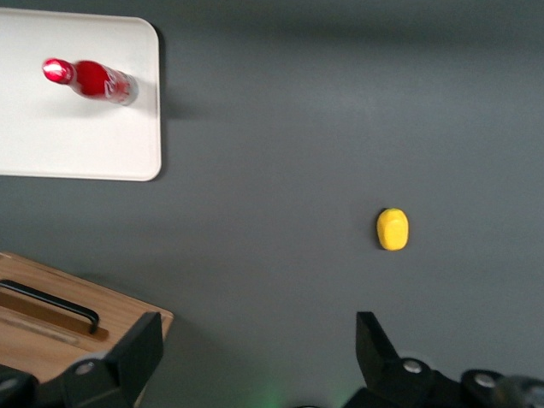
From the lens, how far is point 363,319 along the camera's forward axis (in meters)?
0.13

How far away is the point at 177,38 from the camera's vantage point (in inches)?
21.47

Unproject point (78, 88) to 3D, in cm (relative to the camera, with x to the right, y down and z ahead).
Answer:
(-25.0, -14.9, 42.5)

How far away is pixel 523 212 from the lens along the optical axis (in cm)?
62.6

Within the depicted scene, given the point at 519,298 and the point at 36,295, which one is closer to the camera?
the point at 36,295

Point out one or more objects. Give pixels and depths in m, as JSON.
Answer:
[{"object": "pale tray", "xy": [75, 136], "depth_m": 0.576}, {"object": "bottle", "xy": [91, 79], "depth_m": 0.432}]

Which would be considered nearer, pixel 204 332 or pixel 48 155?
pixel 48 155

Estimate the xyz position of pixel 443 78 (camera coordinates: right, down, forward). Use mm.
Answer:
(300, -220, 568)

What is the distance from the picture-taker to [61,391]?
0.09 meters

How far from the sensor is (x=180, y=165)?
0.59 metres

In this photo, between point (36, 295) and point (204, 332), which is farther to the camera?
point (204, 332)

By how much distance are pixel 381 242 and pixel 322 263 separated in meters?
0.12

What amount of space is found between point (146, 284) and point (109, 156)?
0.821 ft

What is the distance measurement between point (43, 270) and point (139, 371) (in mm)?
622

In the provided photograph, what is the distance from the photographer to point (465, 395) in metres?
0.09

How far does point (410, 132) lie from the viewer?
1.926ft

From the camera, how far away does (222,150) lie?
58.7cm

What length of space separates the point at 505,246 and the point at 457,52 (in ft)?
1.26
